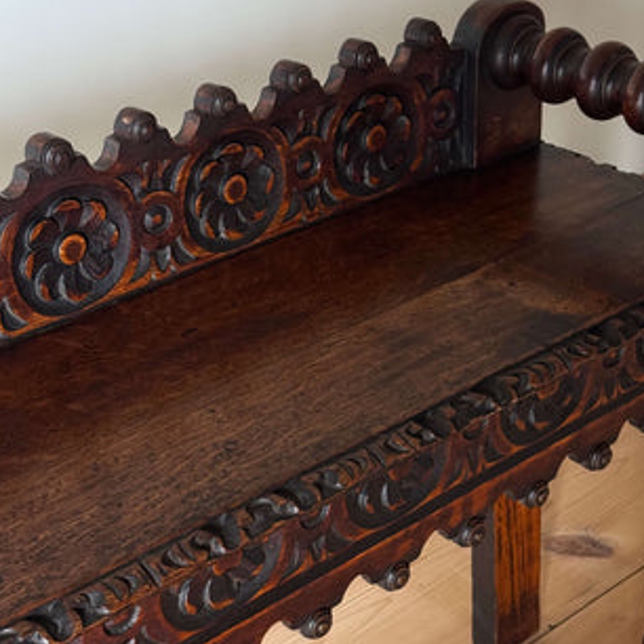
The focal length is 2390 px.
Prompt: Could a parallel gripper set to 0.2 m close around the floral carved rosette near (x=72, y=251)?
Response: Yes.

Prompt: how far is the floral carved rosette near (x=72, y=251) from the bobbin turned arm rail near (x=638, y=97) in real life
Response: About 0.50 m.

